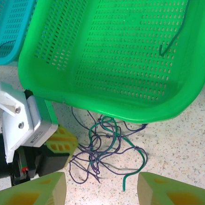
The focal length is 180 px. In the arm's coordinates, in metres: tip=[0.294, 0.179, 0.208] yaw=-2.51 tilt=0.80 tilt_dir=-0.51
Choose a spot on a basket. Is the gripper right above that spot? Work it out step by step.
Basket: pixel (144, 114)
Spot straight below the gripper: (153, 167)
Gap right in the picture ≈ 0.008 m (measured in the arm's xy plane; from this camera angle, the point appears left of the landing spot)
Gap up in the picture ≈ 0.057 m
Picture right, in the arm's axes = (cos(yaw), sin(yaw)) = (cos(-2.51), sin(-2.51)) = (-0.807, -0.590)
Picture up, in the arm's axes = (-sin(yaw), cos(yaw)) = (0.590, -0.807)
Move = gap right × picture right + gap up × picture up = 0.008 × (-0.807, -0.590) + 0.057 × (0.590, -0.807) = (0.027, -0.051) m
Target = tip + move = (0.294, 0.179) + (0.027, -0.051) = (0.321, 0.128) m
Distance to move = √(0.027² + (-0.051)²) = 0.058 m
Lined up (within 0.02 m)? 0.058 ≥ 0.02, so no
